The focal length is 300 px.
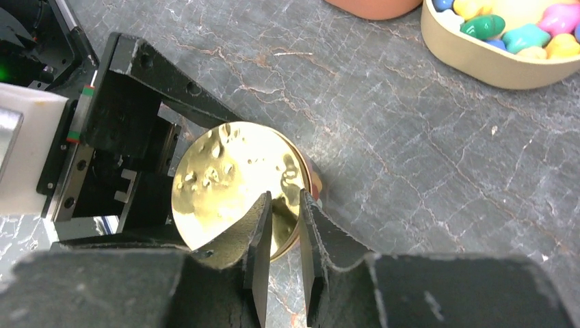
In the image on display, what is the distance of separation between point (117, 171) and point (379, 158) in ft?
0.565

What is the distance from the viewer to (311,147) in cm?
22.4

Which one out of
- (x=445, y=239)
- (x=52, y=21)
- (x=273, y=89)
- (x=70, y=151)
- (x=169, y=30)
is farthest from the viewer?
(x=52, y=21)

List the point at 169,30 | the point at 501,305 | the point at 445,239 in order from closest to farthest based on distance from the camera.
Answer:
the point at 501,305 < the point at 445,239 < the point at 169,30

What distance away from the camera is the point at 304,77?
0.776 feet

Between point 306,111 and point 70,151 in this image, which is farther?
point 306,111

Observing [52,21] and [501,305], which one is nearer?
[501,305]

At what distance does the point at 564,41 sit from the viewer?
0.543 ft

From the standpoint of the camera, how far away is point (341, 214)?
0.209 meters

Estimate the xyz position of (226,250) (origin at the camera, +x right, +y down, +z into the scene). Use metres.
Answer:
(-0.016, 0.023, 0.078)

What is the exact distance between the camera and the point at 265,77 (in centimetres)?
24.8

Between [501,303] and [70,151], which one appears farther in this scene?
[70,151]

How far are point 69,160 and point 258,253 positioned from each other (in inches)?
4.84

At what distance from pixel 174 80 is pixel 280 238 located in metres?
0.107

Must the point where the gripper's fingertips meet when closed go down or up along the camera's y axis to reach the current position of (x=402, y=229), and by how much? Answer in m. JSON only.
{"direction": "down", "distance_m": 0.026}

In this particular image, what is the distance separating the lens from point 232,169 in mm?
163

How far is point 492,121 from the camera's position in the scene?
0.190 meters

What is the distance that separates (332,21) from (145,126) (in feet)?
0.538

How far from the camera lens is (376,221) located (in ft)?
0.658

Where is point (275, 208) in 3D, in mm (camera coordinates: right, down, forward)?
(-7, 23, 154)

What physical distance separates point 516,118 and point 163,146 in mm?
238

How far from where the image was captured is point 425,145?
200 mm

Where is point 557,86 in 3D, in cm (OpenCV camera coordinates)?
(16.7, -4.9, 18.2)

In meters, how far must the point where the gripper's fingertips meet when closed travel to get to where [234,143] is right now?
0.044

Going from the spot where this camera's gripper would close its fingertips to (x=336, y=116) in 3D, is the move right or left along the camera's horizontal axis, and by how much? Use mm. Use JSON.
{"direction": "right", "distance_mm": 38}

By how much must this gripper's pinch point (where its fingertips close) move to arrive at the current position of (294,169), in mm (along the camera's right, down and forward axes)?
(5, -14, 6)

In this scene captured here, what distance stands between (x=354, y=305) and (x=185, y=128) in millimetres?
246
